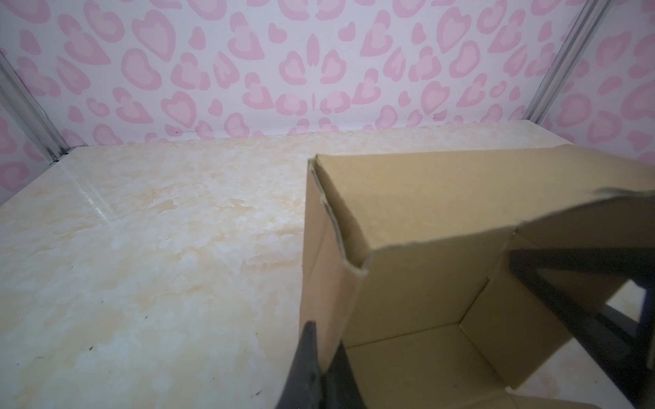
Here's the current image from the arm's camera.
The picture puts the spot at pixel (564, 126) at a depth of 57.5 cm.
Looking at the spot at pixel (469, 142) and the spot at pixel (569, 270), the one further back is the spot at pixel (469, 142).
In camera coordinates, the spot at pixel (333, 38) has a depth of 47.7 cm.
Measured in 3D, the distance from the spot at pixel (418, 28) to the spot at pixel (249, 40) is 35.5 cm.
From the viewpoint of this photo, the spot at pixel (249, 40) is 46.2 cm away.
From where the picture was taken, the spot at pixel (418, 28) is about 48.4 cm away.
The spot at pixel (107, 27) appears at a camera distance of 42.3 cm.
Between the spot at pixel (564, 126) and the spot at pixel (569, 270), the distance is 69.4 cm.
